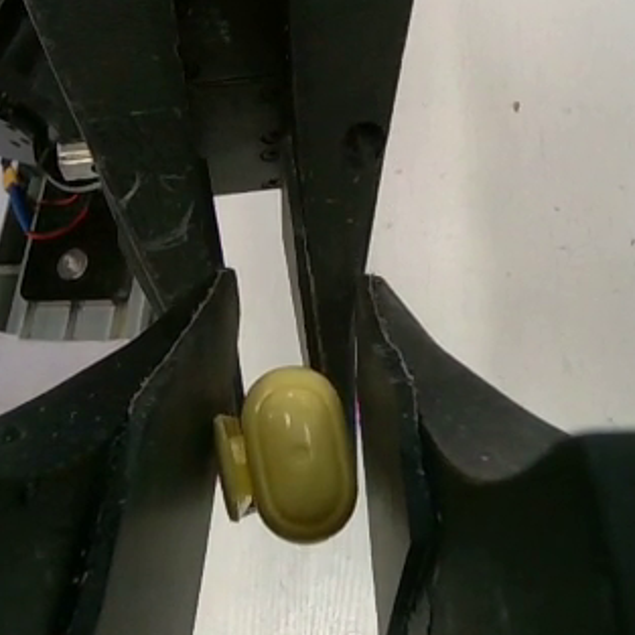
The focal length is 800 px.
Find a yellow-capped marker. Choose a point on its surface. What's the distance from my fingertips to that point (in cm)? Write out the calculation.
Where the fingertips would meet: pixel (295, 291), depth ~ 14.9 cm
Yellow-capped marker: pixel (285, 459), depth ~ 11.1 cm
Ahead = object depth - fingertip depth = 11.1 - 14.9 = -3.8 cm
Right of the fingertips ~ 0.0 cm
Down from the fingertips ~ 1.9 cm
Distance = sqrt(ahead**2 + right**2 + down**2) = sqrt((-3.8)**2 + 0.0**2 + 1.9**2) = 4.2 cm
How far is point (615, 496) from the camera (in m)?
0.03
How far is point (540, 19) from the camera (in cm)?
49.5
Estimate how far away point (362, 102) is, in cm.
13.9
